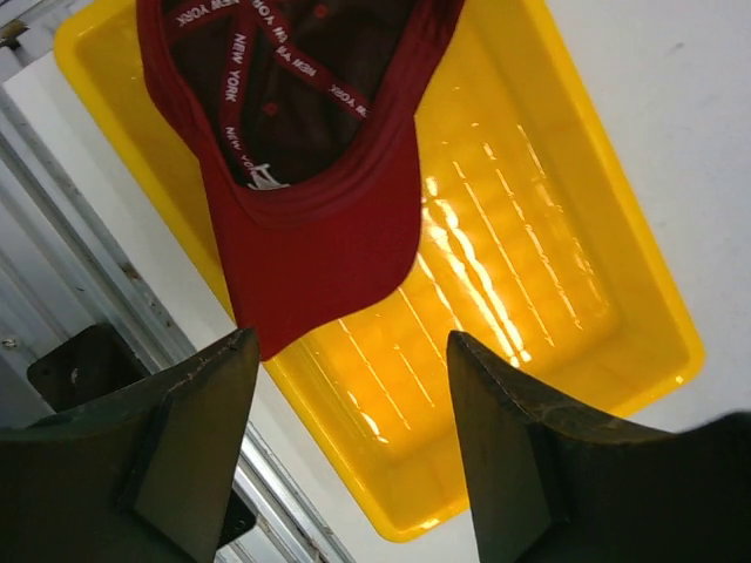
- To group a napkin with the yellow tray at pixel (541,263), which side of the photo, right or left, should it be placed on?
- right
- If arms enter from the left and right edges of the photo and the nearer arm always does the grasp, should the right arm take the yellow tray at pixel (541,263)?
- yes
